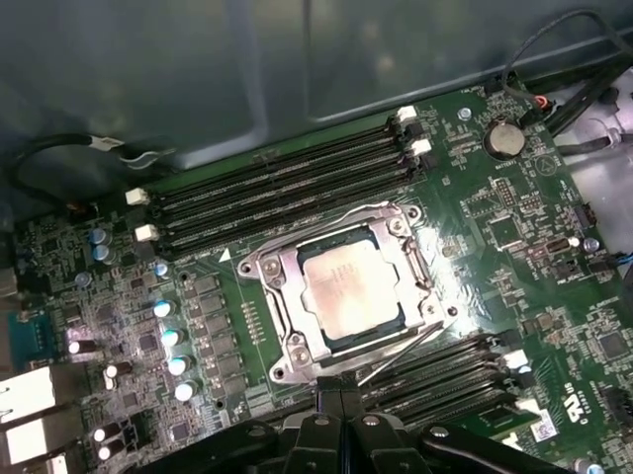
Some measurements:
Q1. Is it pixel <33, 286> or pixel <19, 135> that's closer to the camera?
A1. pixel <19, 135>

Q2. Is pixel <142, 85> farther from the camera than the shiny metal cpu cover at pixel <267, 273>, or is it the other way around?
A2. the shiny metal cpu cover at pixel <267, 273>

Q3. Quick one: depth of the matte silver-beige cpu at pixel <349, 298>?
A3. 19.6 cm

Q4. In this picture, how far from the camera is pixel <290, 160>?
A4. 21.5 cm

Q5. Measure how far the shiny metal cpu cover at pixel <267, 273> and the matte silver-beige cpu at pixel <349, 298> are from each other.
A5. 4.3 cm

Q6. Judging from the image, how far is pixel <142, 85> from pixel <33, 286>?
A6. 11.4 cm

Q7. Camera-to-pixel <139, 459> range?
A7. 18.4 cm

Q8. Estimate the distance between the camera and pixel <528, 296>.
A8. 20.7 cm

